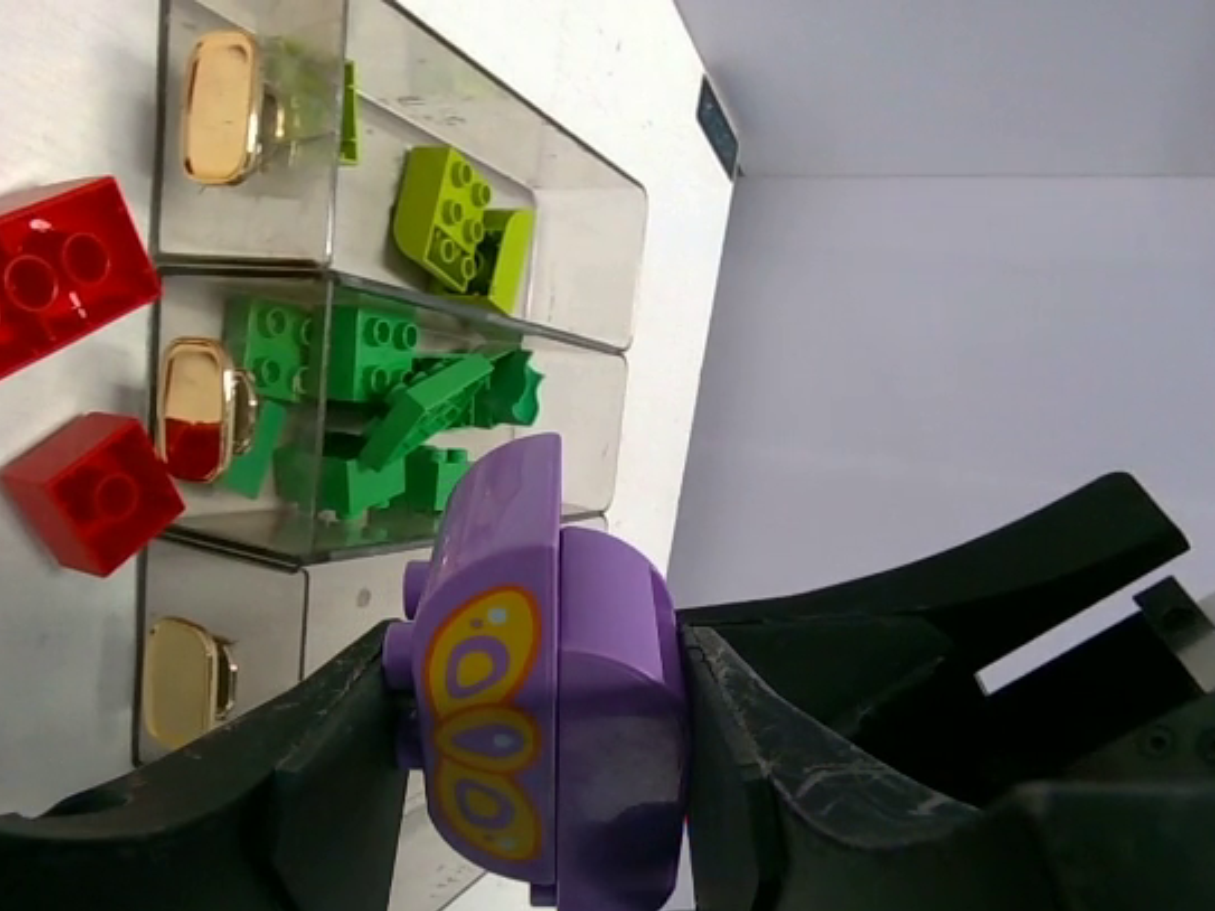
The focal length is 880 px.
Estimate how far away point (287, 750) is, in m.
0.089
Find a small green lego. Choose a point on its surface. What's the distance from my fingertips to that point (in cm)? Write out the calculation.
Where the fingertips would meet: at (546, 644), depth ≈ 14.9 cm
Small green lego: at (444, 200), depth ≈ 34.4 cm
Forward = object depth - fingertip depth = 34.4 - 14.9 = 19.5 cm
Right of the fingertips ≈ -4.7 cm
Down from the fingertips ≈ -15.3 cm
Straight-line distance = √(forward² + right² + down²) = √(19.5² + (-4.7)² + (-15.3)²) = 25.2 cm
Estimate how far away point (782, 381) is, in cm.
76.8
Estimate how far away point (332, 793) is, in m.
0.096
